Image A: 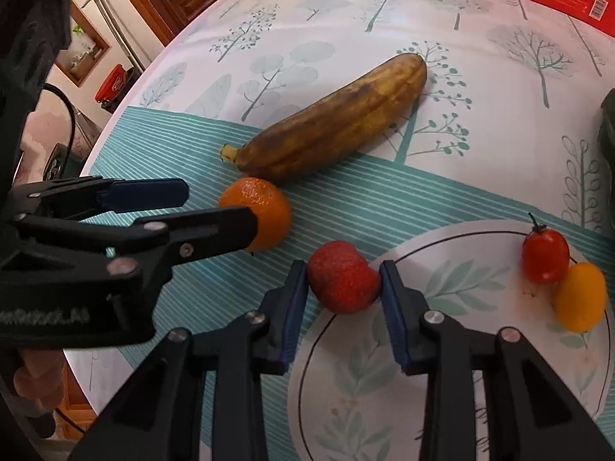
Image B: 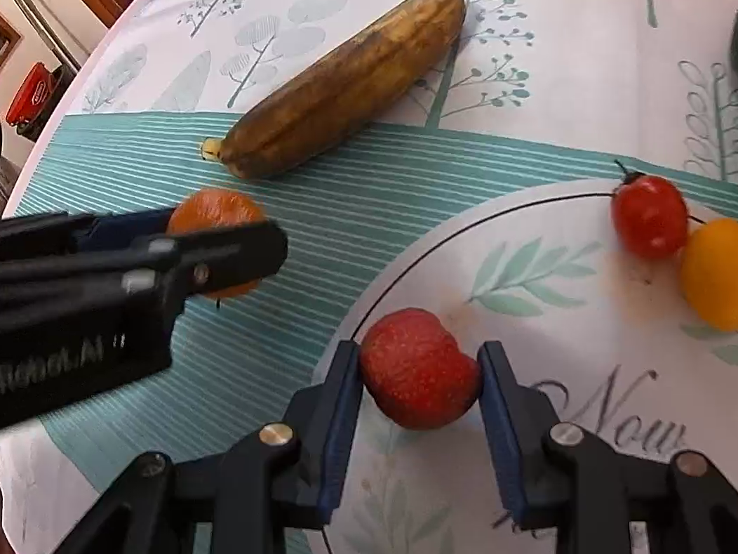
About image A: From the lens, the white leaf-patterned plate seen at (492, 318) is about 107 mm away.
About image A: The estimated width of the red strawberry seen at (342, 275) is 34 mm.
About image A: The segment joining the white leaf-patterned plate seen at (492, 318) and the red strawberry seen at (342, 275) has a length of 82 mm.
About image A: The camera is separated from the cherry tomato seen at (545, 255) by 94 mm.
